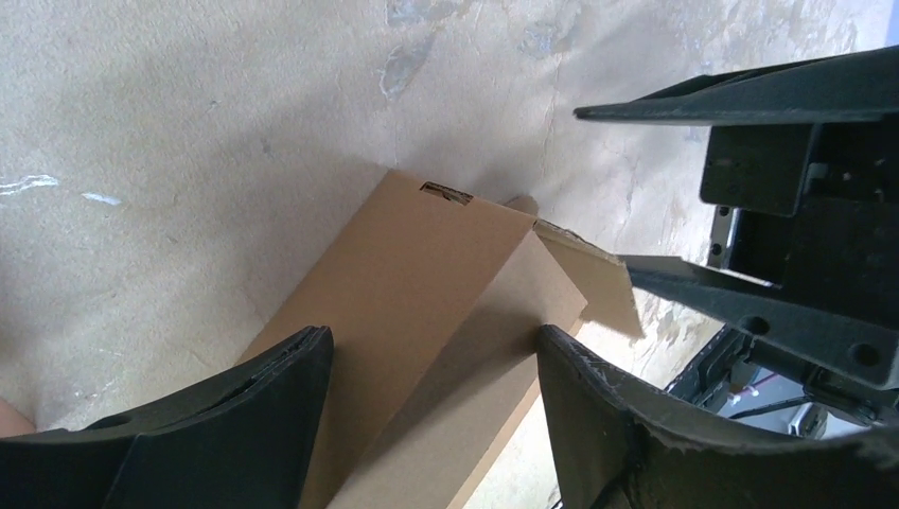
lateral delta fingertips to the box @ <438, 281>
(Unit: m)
Right 0.002 m
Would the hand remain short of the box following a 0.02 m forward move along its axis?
Nope
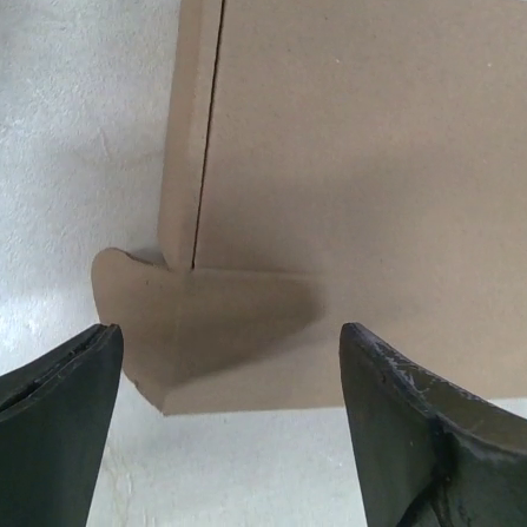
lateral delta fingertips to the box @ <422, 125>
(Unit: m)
Right 0.059 m
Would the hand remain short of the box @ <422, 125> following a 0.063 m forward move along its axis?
Nope
